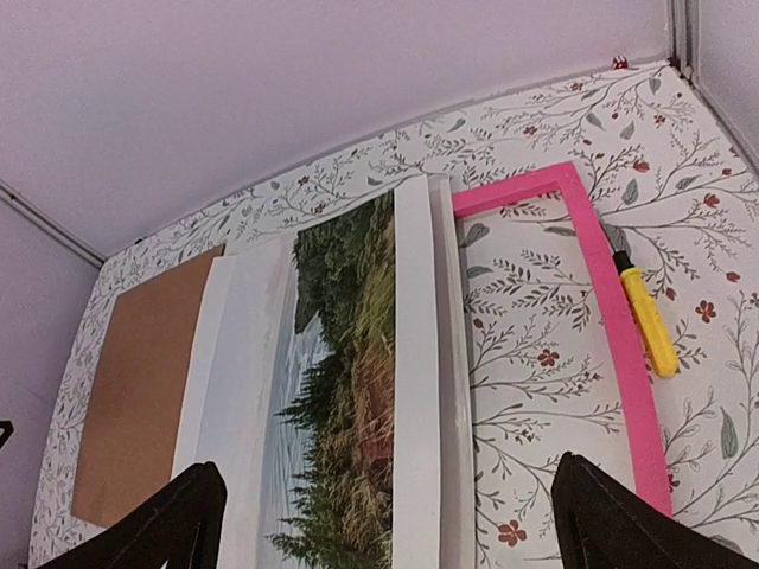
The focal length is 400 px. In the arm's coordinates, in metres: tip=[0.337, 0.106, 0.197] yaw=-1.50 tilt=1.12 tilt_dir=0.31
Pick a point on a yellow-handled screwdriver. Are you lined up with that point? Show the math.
Yellow-handled screwdriver: at (657, 340)
Going straight down, the gripper lands at: (510, 507)
Gap right in the picture ≈ 0.120 m
Gap up in the picture ≈ 0.085 m
Picture right, in the arm's axes = (cos(yaw), sin(yaw)) = (cos(-1.50), sin(-1.50)) = (0.071, -0.997)
Picture up, in the arm's axes = (-sin(yaw), cos(yaw)) = (0.997, 0.071)
Move = gap right × picture right + gap up × picture up = 0.120 × (0.071, -0.997) + 0.085 × (0.997, 0.071) = (0.093, -0.114) m
Goal = tip + move = (0.337, 0.106) + (0.093, -0.114) = (0.430, -0.008) m
Distance to move = √(0.093² + (-0.114)²) = 0.147 m
Lined up (within 0.02 m)? 0.147 ≥ 0.02, so no
